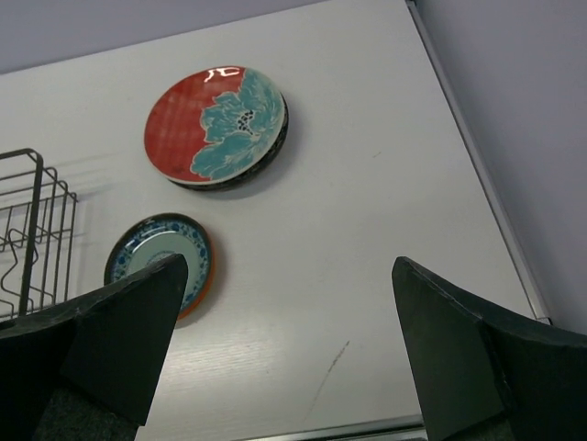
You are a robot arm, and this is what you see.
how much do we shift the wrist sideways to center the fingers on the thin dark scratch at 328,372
3.6 centimetres right

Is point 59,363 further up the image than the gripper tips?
no

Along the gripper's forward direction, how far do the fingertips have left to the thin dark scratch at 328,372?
4.7 centimetres

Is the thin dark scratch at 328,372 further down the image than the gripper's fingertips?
yes

